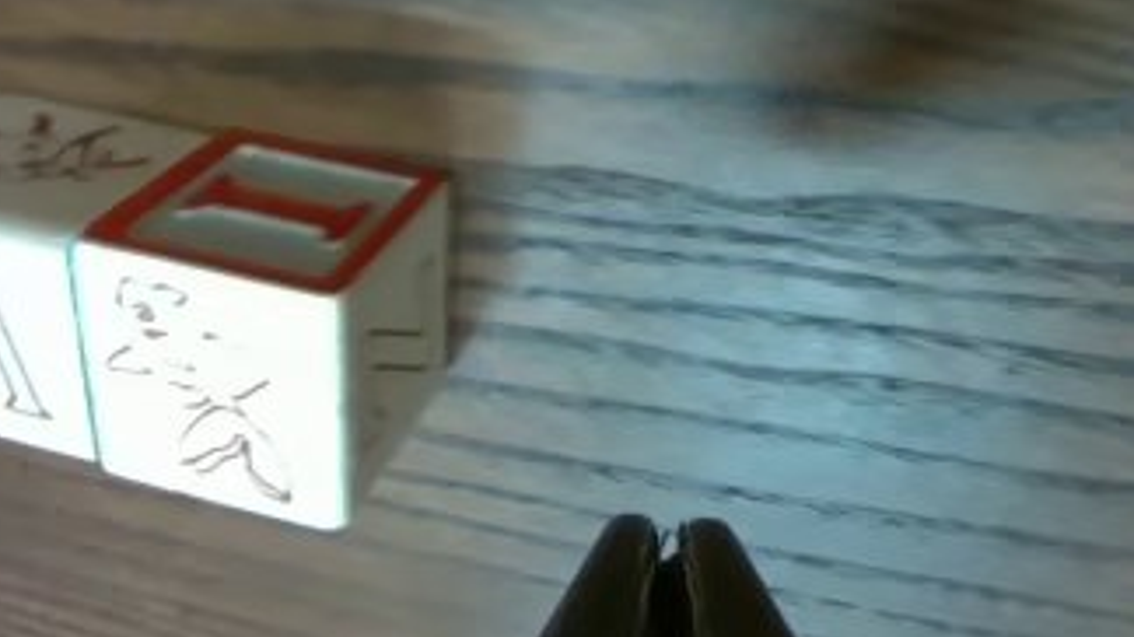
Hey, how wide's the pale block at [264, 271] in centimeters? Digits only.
4
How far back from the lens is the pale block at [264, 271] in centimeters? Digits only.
11
